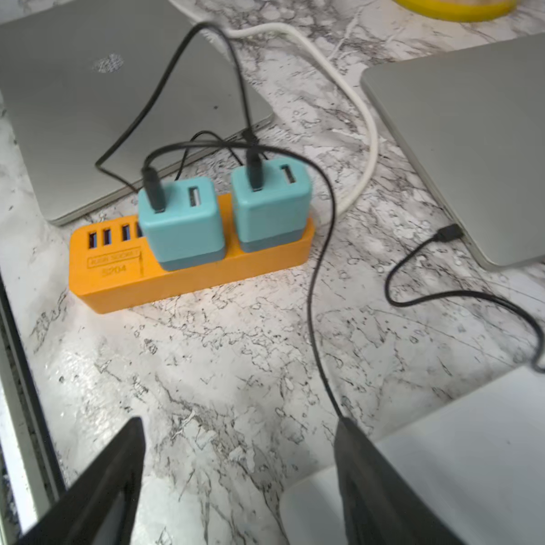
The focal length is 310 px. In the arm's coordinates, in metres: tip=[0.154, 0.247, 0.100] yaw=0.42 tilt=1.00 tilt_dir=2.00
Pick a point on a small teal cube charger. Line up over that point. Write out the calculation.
Small teal cube charger: at (183, 231)
Going straight down, the gripper lands at: (245, 449)
Offset right in the image: about -0.032 m
Offset up in the image: about 0.092 m
Image right, in the arm's axes = (cos(yaw), sin(yaw)) = (cos(0.42), sin(0.42)) = (0.913, 0.408)
Image up, in the arm's axes = (-sin(yaw), cos(yaw)) = (-0.408, 0.913)
Move = offset right * image right + offset up * image up = -0.032 * (0.913, 0.408) + 0.092 * (-0.408, 0.913) = (-0.067, 0.071) m
Goal = tip + move = (0.154, 0.247) + (-0.067, 0.071) = (0.087, 0.318) m
Distance to move = sqrt((-0.067)^2 + 0.071^2) = 0.098 m
Already lined up (within 0.02 m)? 0.098 >= 0.02, so no
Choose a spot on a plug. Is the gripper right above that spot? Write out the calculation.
Plug: at (270, 210)
Going straight down, the gripper lands at: (245, 449)
Offset right in the image: about 0.014 m
Offset up in the image: about 0.103 m
Image right, in the arm's axes = (cos(yaw), sin(yaw)) = (cos(0.42), sin(0.42)) = (0.913, 0.408)
Image up, in the arm's axes = (-sin(yaw), cos(yaw)) = (-0.408, 0.913)
Move = offset right * image right + offset up * image up = 0.014 * (0.913, 0.408) + 0.103 * (-0.408, 0.913) = (-0.029, 0.100) m
Goal = tip + move = (0.154, 0.247) + (-0.029, 0.100) = (0.125, 0.347) m
Distance to move = sqrt((-0.029)^2 + 0.100^2) = 0.104 m
Lined up (within 0.02 m)? 0.104 >= 0.02, so no
